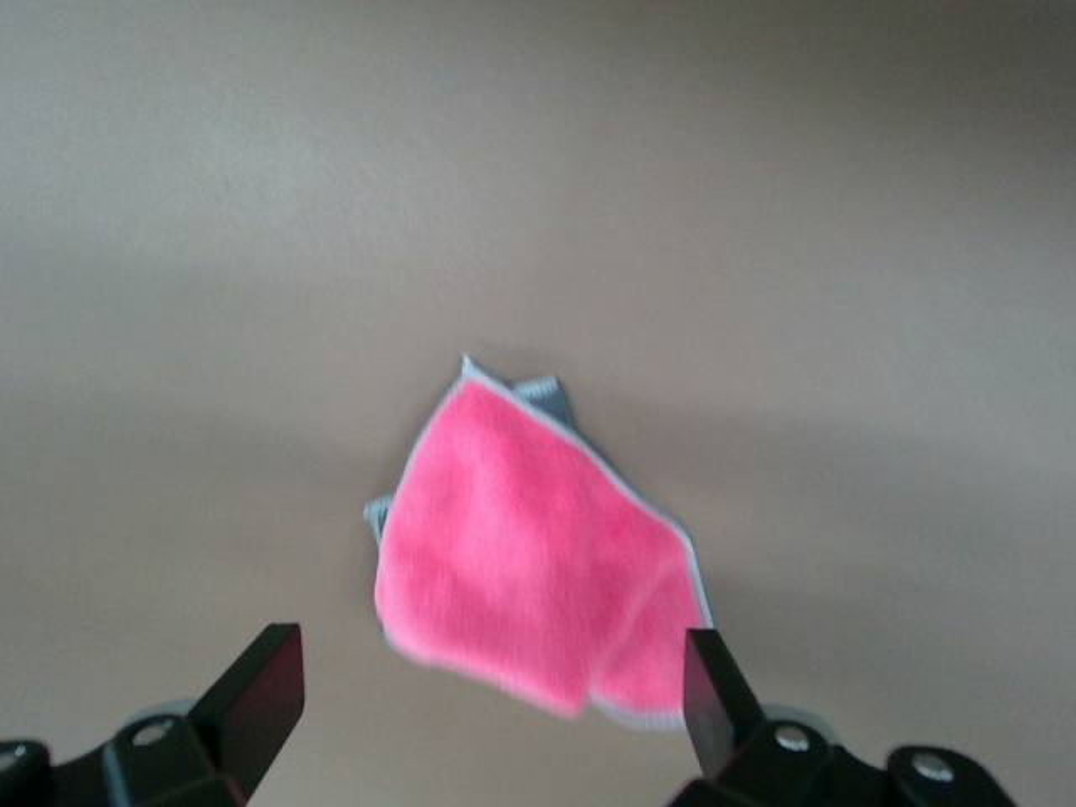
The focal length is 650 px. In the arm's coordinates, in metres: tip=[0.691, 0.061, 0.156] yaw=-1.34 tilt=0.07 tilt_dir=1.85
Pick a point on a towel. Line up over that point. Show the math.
Towel: at (532, 579)
Spot straight below the gripper: (534, 509)
Error right in the picture: about 0.000 m
Error up in the picture: about -0.028 m
Picture right, in the arm's axes = (cos(yaw), sin(yaw)) = (cos(-1.34), sin(-1.34)) = (0.229, -0.973)
Picture up, in the arm's axes = (-sin(yaw), cos(yaw)) = (0.973, 0.229)
Move = error right * picture right + error up * picture up = 0.000 * (0.229, -0.973) + (-0.028) * (0.973, 0.229) = (-0.027, -0.006) m
Goal = tip + move = (0.691, 0.061) + (-0.027, -0.006) = (0.664, 0.055) m
Length of the move = sqrt((-0.027)^2 + (-0.006)^2) = 0.028 m
Already lined up (within 0.02 m)? 0.028 >= 0.02, so no
